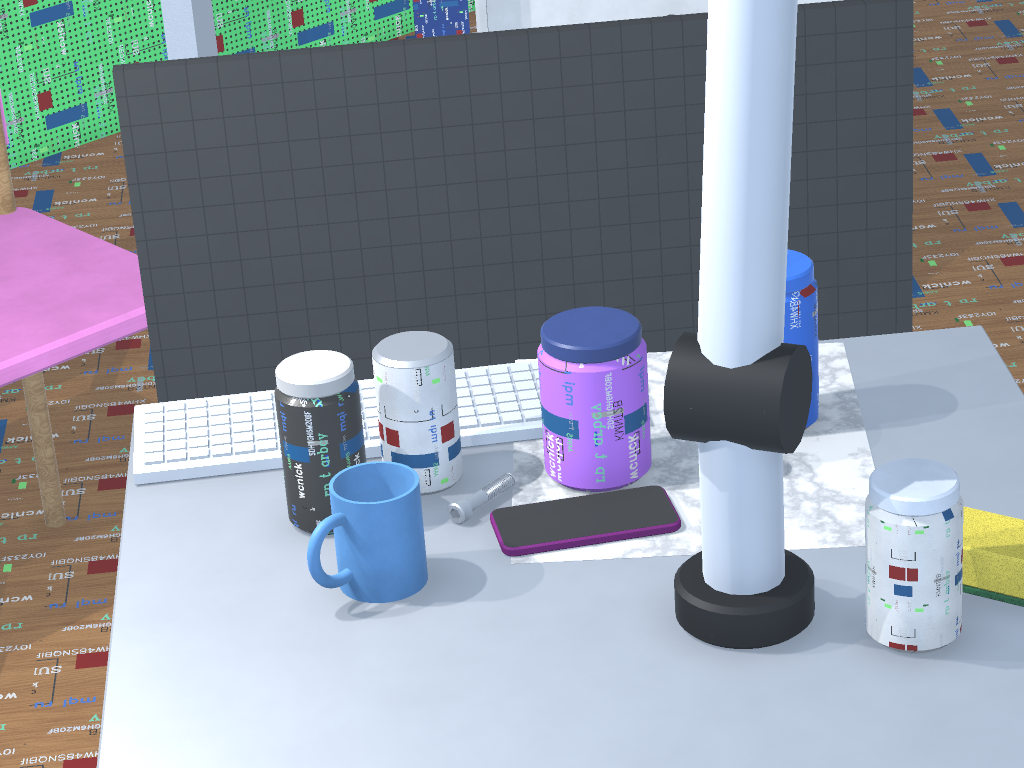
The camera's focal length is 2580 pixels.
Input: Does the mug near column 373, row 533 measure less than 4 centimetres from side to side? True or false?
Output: False
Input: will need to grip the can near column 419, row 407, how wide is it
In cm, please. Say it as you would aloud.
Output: Six centimetres
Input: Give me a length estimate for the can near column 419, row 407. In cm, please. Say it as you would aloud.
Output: Thirteen centimetres
